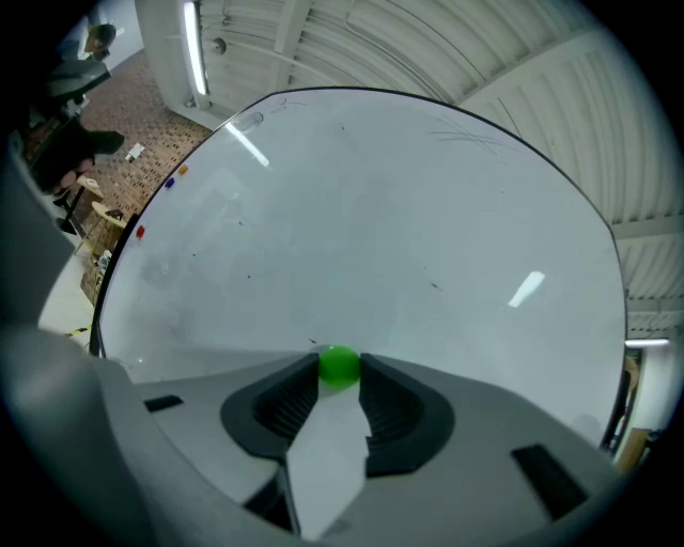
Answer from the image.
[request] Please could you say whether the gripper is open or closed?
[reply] Closed around a small object
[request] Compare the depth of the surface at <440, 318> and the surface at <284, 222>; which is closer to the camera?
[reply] surface at <440, 318>
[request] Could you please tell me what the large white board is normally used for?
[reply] Writing and drawing with markers
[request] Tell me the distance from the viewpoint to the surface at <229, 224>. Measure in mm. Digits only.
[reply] 157
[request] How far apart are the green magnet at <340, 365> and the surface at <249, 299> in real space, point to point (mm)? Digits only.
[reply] 91
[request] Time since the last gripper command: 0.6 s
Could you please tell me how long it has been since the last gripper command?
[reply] It has been 0.6 seconds since the last gripper command.
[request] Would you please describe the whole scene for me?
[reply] A wide, fisheye view looks past a gripper towards a large, shiny white surface with a few faint marks and small coloured objects near its left edge. Around it are a pale ribbed ceiling with bright strip lights and a brownish patterned floor. A person is partly visible at the upper left.
